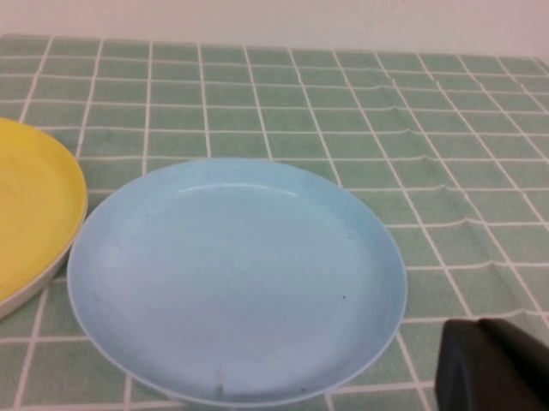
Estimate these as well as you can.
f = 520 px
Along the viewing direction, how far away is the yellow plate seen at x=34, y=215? approx. 31.8 cm
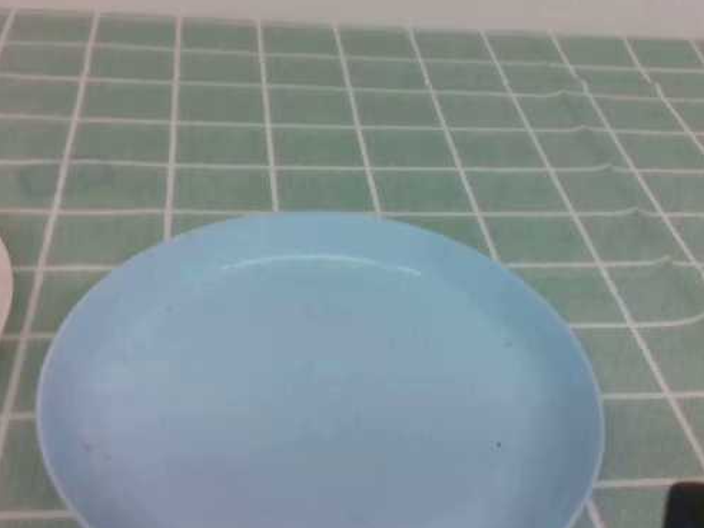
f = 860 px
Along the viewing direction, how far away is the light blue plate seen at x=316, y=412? approx. 30.2 cm
